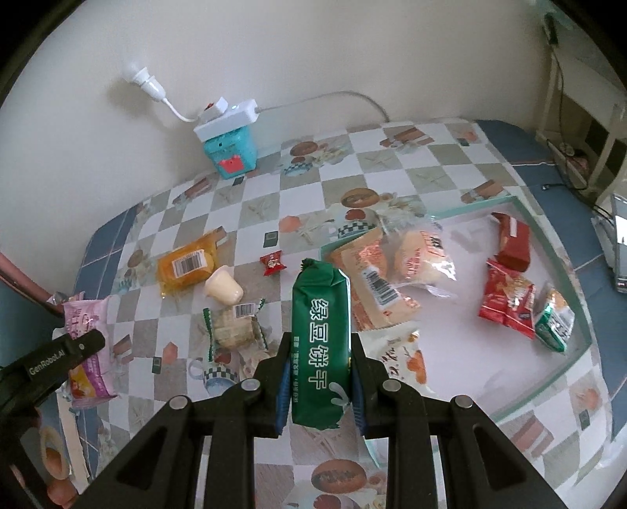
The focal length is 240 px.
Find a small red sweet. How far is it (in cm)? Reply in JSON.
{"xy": [273, 264], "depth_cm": 28.0}
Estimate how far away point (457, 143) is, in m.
0.344
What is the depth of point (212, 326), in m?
0.266
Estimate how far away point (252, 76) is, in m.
0.299
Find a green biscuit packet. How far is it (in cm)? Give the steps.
Pixel: (321, 292)
Edges: (292, 344), (349, 344)
Span in the image = 349 - 292 = 57 px
Real span ≈ 2.3 cm
Depth = focal length * real span / span in the image = 240 * 2.3 / 57 = 9.7 cm
